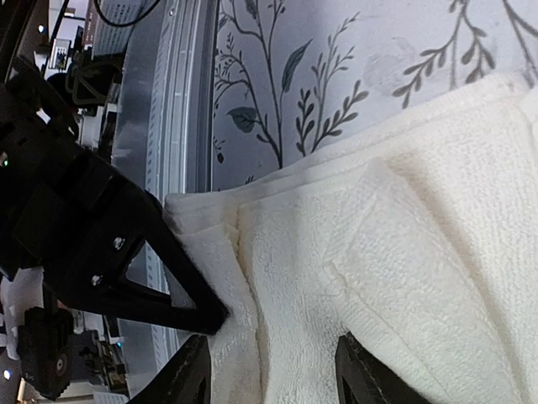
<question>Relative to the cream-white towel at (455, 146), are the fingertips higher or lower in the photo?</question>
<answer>lower</answer>
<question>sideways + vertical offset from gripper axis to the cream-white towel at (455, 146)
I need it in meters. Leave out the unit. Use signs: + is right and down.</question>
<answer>(0.052, -0.071)</answer>
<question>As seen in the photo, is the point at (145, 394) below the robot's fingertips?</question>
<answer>yes</answer>
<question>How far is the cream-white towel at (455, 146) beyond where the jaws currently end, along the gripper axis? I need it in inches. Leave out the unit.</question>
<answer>0.3</answer>
